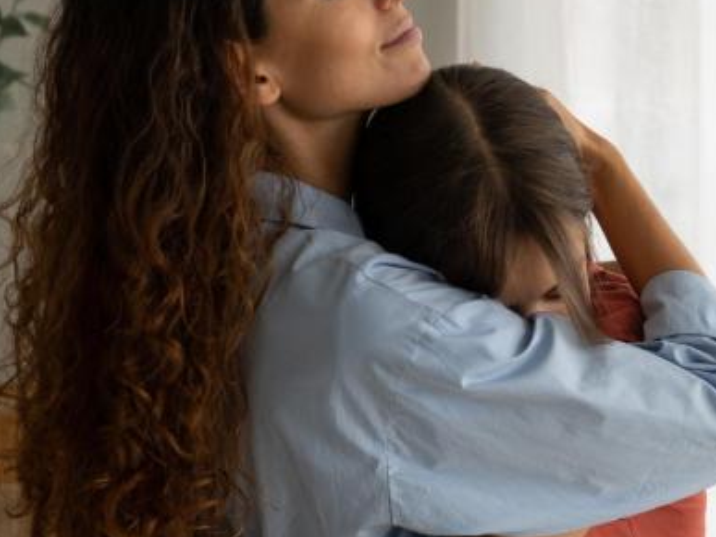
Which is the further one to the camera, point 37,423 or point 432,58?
point 432,58

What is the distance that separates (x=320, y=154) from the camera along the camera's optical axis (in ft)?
4.32

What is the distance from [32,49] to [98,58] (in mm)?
1670

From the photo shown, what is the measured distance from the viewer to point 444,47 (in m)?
2.78

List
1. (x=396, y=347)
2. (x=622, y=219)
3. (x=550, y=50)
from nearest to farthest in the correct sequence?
(x=396, y=347) → (x=622, y=219) → (x=550, y=50)

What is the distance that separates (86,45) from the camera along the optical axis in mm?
1255

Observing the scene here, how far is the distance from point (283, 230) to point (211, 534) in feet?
0.75

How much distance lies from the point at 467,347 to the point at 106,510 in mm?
288

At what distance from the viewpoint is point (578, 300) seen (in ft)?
4.07

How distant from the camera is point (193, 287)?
3.90 feet

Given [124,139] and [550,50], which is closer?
[124,139]

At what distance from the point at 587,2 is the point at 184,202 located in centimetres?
158

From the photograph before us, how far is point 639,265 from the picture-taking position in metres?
1.40

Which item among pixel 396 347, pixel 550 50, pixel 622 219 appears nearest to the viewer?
pixel 396 347

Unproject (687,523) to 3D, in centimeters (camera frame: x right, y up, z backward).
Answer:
(27, -21, -135)

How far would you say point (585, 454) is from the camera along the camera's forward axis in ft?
3.81

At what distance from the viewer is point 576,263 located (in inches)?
49.3

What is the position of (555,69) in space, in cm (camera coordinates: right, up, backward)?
(31, 31, -265)

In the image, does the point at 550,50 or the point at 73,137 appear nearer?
the point at 73,137

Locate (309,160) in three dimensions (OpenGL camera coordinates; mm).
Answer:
(-37, 83, -1309)

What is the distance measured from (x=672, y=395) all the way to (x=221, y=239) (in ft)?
1.10

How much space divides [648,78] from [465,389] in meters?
1.60

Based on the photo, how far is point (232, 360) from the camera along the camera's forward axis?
119 cm
